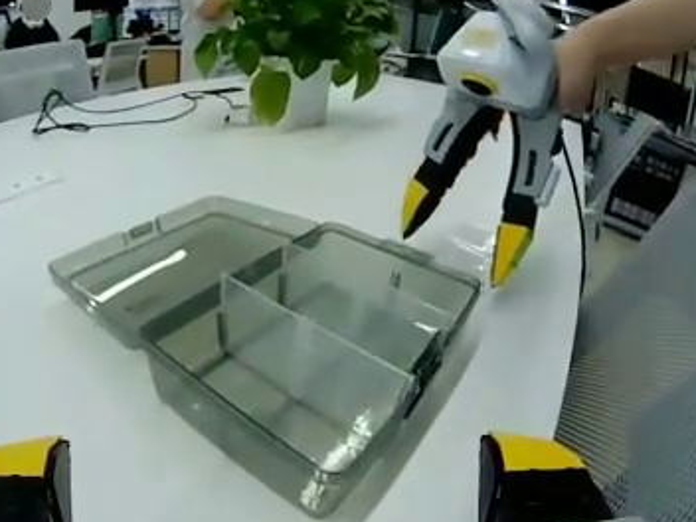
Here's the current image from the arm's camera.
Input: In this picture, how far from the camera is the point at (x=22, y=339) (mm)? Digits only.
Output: 204
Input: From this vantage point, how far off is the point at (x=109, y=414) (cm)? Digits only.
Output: 17.8
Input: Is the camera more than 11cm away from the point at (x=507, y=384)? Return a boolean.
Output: true
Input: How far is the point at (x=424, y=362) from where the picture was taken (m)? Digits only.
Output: 0.186
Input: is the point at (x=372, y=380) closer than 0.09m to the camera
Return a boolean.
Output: false
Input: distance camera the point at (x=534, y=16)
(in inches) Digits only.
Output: 8.0
